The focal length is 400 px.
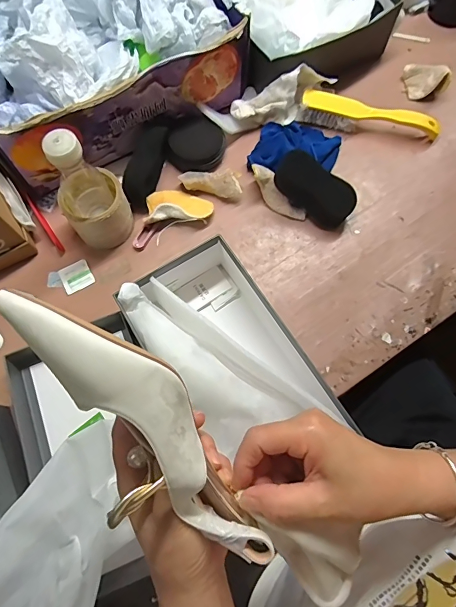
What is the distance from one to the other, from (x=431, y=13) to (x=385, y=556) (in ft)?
2.95

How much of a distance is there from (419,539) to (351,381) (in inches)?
9.06

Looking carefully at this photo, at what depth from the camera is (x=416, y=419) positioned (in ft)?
1.67

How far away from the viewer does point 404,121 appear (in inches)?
25.21

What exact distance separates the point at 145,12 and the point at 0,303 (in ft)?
1.74

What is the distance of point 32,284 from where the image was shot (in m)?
0.58

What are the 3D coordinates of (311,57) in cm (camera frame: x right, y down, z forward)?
(13.0, -38.2, 61.5)

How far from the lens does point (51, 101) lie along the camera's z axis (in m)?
0.55

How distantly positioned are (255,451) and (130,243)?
0.41m

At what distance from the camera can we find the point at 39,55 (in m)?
0.51

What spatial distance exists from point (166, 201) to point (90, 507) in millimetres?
416

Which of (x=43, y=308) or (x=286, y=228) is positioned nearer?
(x=43, y=308)

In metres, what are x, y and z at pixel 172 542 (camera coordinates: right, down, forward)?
(-0.036, 0.156, 0.261)

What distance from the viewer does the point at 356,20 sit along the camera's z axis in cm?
59.2

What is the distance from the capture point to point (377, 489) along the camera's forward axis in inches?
10.28

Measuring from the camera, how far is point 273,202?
0.61 m

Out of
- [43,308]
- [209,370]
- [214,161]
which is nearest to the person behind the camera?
[43,308]

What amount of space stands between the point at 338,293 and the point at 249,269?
13.3 centimetres

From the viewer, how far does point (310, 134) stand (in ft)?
2.10

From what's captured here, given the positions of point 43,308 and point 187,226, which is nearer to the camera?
point 43,308

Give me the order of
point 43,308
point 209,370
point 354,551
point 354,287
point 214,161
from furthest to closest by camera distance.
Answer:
point 214,161, point 354,287, point 209,370, point 354,551, point 43,308

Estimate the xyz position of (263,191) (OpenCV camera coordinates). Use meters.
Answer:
(0.054, -0.173, 0.610)
